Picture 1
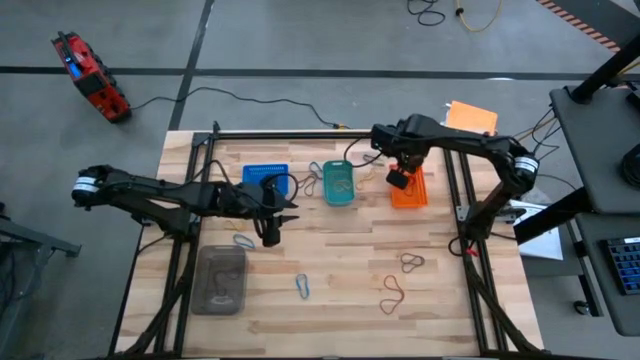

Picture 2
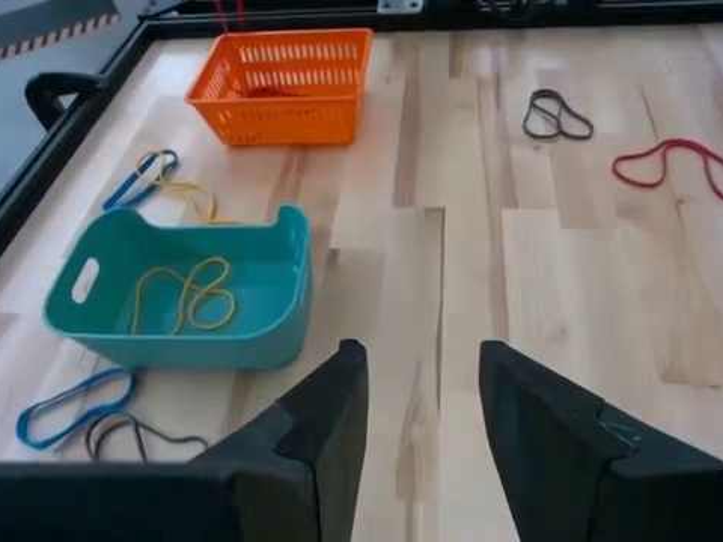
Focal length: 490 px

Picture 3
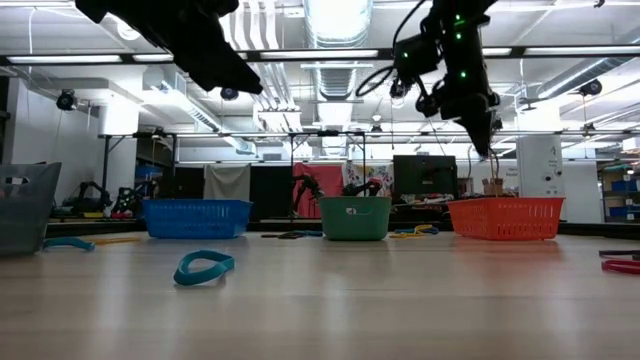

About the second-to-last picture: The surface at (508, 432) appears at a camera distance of 87 mm.
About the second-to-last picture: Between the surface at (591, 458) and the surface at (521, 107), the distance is 449 mm.
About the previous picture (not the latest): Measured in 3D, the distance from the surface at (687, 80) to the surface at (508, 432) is 509 mm.
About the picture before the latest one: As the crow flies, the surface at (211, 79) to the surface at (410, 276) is 269 mm.
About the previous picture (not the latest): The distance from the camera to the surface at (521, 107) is 453 mm.
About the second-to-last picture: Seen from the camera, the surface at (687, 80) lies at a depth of 451 mm.
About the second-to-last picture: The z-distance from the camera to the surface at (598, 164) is 397 mm.
